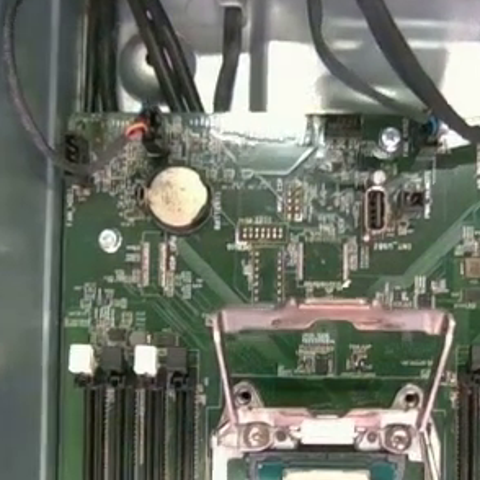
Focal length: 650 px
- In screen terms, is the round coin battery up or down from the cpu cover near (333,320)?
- up
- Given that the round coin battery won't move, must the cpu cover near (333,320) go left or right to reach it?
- left
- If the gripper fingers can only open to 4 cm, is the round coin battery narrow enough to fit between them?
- yep
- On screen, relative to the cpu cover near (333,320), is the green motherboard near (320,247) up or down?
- up
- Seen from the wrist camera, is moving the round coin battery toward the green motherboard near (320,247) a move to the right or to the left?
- right
